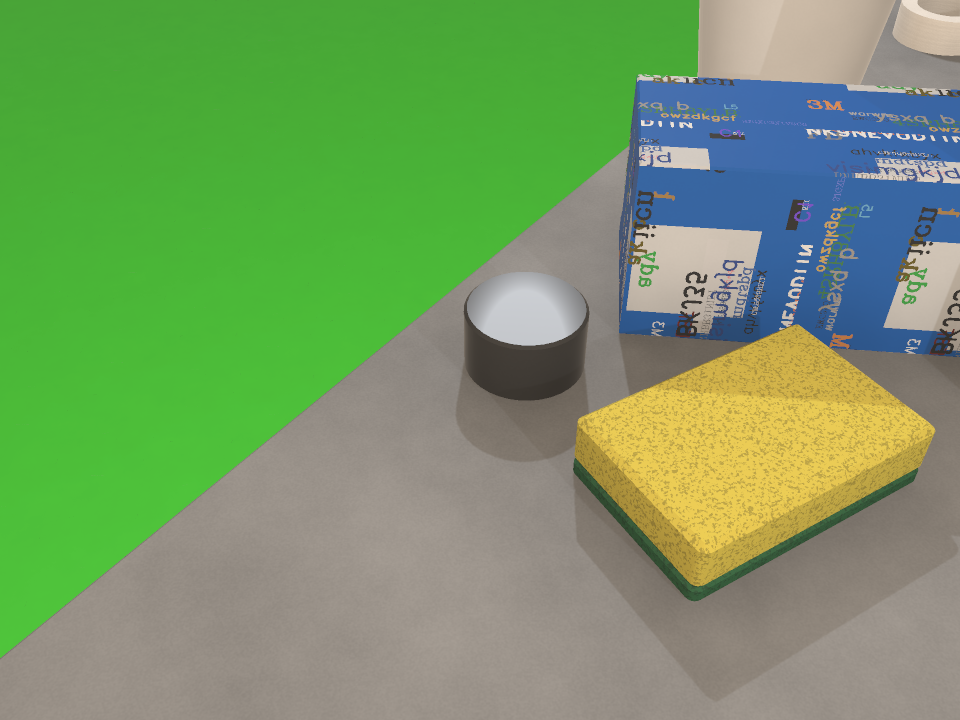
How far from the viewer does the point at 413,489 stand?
12.04 inches

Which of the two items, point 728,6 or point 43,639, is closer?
point 43,639

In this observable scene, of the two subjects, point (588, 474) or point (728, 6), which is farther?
point (728, 6)

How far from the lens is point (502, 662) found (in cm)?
26.0

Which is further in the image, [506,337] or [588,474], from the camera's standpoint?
[506,337]

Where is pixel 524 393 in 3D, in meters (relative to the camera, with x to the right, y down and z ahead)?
(0.015, 0.011, 0.333)

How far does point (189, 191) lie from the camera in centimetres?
220.0

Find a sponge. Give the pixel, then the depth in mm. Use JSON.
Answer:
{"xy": [747, 457], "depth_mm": 283}

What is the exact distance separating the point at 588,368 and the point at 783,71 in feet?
0.517

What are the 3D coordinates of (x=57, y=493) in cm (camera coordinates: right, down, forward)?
(-66.0, 20.9, 152.6)

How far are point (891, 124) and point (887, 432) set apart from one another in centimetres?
11.4

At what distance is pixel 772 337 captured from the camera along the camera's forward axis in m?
0.324

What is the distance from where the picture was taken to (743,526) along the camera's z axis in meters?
0.265

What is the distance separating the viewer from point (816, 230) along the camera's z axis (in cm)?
32.5

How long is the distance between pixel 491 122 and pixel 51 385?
124.9 centimetres

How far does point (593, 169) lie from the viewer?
227.6 cm

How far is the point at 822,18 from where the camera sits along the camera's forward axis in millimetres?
382

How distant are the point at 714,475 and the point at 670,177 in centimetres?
10.1
